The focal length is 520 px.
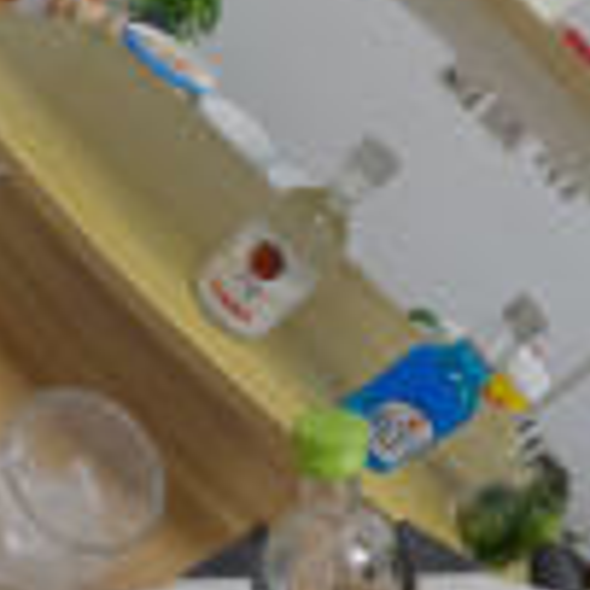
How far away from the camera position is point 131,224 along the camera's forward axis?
219 millimetres

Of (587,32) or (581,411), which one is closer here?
(587,32)

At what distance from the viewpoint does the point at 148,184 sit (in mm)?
252

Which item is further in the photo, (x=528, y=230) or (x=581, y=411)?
(x=581, y=411)

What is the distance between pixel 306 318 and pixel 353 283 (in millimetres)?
88

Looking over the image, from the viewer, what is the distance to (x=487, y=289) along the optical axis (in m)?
1.996

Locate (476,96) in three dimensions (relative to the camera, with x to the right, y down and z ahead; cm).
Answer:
(67.8, -75.0, 173.9)

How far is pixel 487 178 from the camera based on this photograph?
1.841 m

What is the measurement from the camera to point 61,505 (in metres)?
0.207

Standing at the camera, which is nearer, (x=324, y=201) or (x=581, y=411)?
(x=324, y=201)

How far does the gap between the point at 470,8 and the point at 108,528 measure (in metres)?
0.250

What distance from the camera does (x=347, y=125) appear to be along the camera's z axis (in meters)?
1.915

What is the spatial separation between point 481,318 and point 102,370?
1.929m

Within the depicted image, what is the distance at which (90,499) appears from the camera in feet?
0.678

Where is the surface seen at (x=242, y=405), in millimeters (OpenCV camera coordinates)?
(-21, 45, 203)

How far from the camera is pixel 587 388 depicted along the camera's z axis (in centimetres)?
202.4

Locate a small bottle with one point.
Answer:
[335,575]

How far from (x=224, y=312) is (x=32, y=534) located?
0.116 meters
